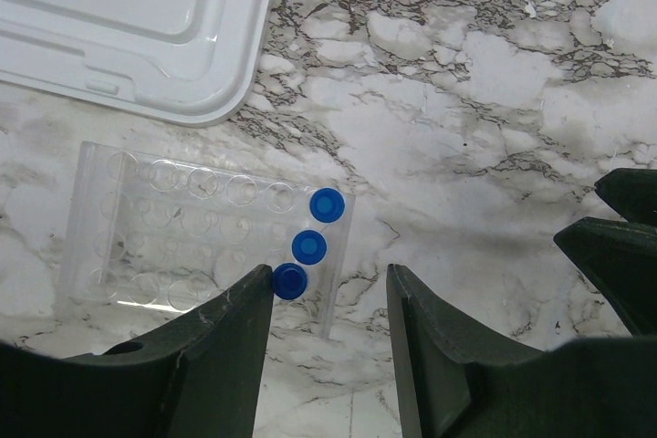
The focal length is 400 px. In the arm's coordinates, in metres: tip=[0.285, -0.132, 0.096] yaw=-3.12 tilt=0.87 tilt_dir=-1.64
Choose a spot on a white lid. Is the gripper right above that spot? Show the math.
White lid: at (155, 58)
Going straight down, the gripper lands at: (322, 254)
Offset right in the image ≈ -0.087 m
Offset up in the image ≈ 0.105 m
Image right, in the arm's axes = (cos(yaw), sin(yaw)) = (cos(-3.12), sin(-3.12)) = (-1.000, -0.022)
Image up, in the arm's axes = (-sin(yaw), cos(yaw)) = (0.022, -1.000)
Move = offset right * image right + offset up * image up = -0.087 * (-1.000, -0.022) + 0.105 * (0.022, -1.000) = (0.089, -0.103) m
New position = tip + move = (0.285, -0.132) + (0.089, -0.103) = (0.374, -0.235) m
Distance to move = sqrt(0.089^2 + (-0.103)^2) = 0.136 m
Lined up (within 0.02 m)? 0.136 >= 0.02, so no
